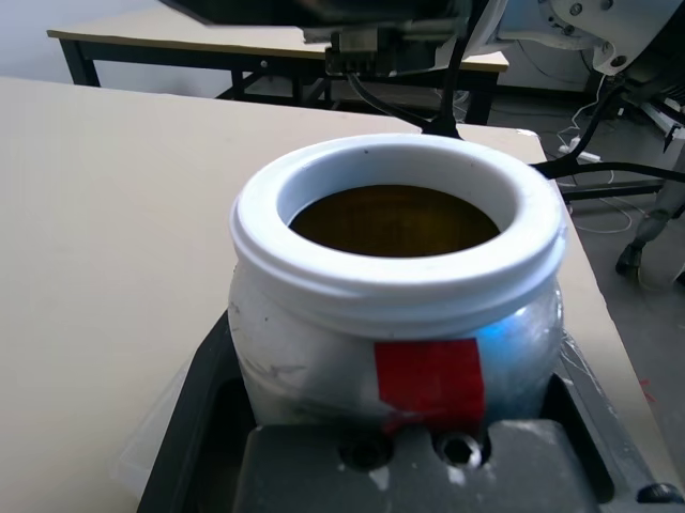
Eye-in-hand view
Where along the depth axis is the silver bottle seen at (395, 374), counting from the camera? (in millimetres) Reply in plain English.
Answer:
Its depth is about 64 mm.
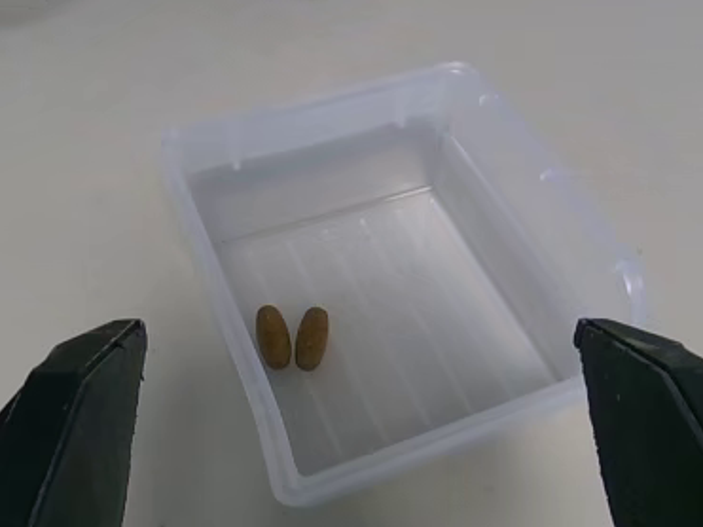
Where along the depth axis is the medicine seen at (313, 340), counting from the camera? (in millimetres) Reply in plain English.
Answer:
Its depth is about 215 mm.
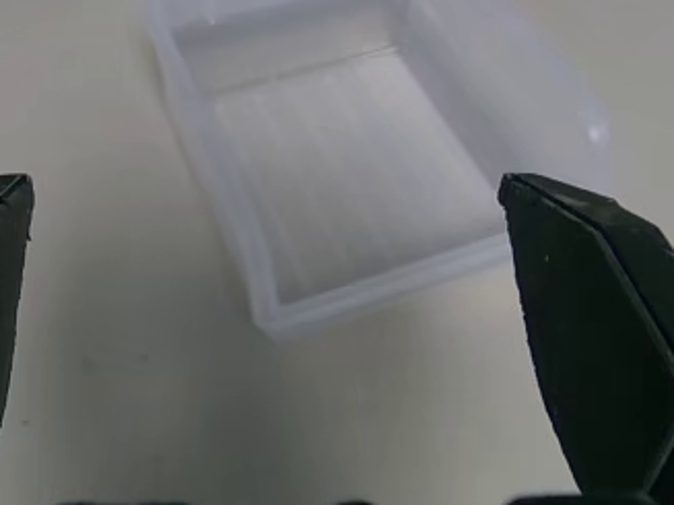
Where along the depth axis is pixel (452, 316), counting from the camera? (in millimetres) Reply in plain English.
Answer:
Its depth is about 239 mm.
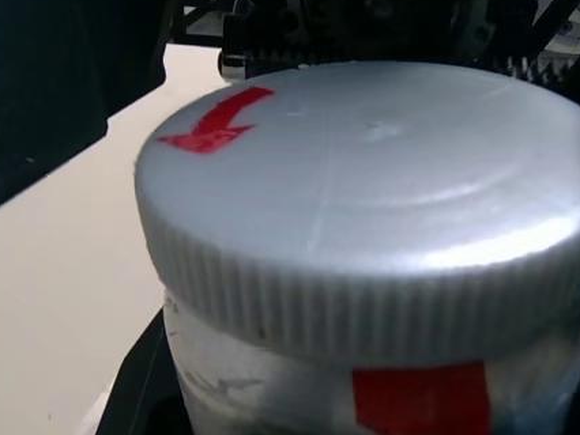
Where along the depth axis is the bottle seen at (380, 324), counting from the camera? (in millimetres) Reply in plain English.
Answer:
Its depth is about 52 mm.
